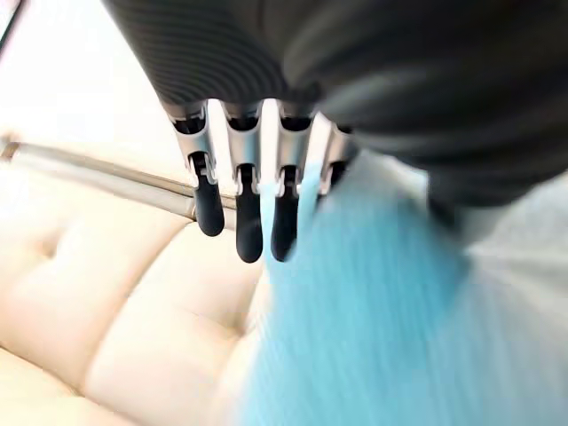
Give me the range from the camera to point [367, 325]. Tell me briefly.
=> Seen from the camera, point [367, 325] lies at a depth of 0.080 metres.
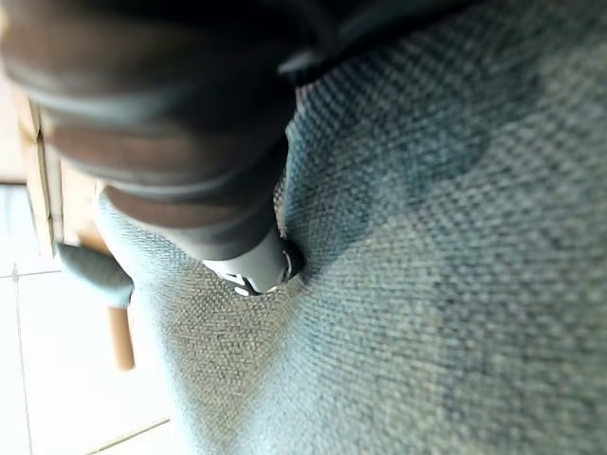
Give me the range from the camera to point [368, 437]. Tell me briefly.
=> Seen from the camera, point [368, 437] lies at a depth of 0.083 metres.
